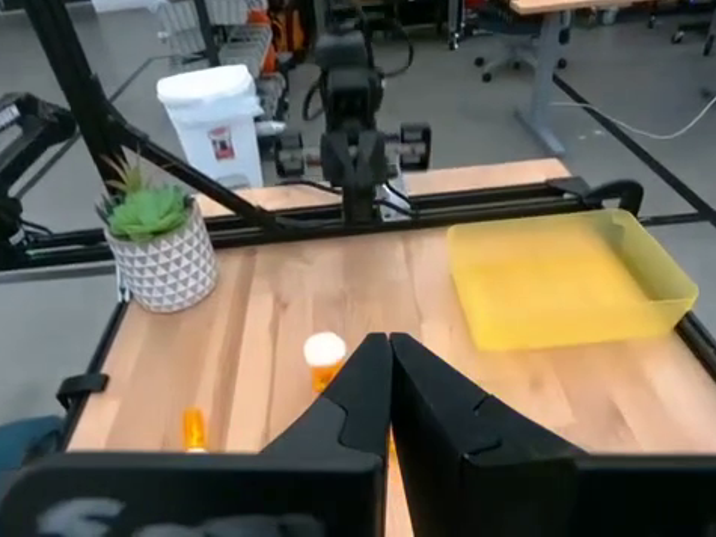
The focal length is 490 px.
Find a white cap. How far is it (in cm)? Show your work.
Location: (324, 349)
Edges: (303, 349), (345, 349)
Apparent size = 345 − 303 = 42 px
Actual size ≈ 4.6 cm
Depth = focal length × actual size / apparent size = 490 × 4.6 / 42 = 53.7 cm
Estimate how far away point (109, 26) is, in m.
4.94
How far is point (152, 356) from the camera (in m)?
0.64
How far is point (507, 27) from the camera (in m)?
3.07
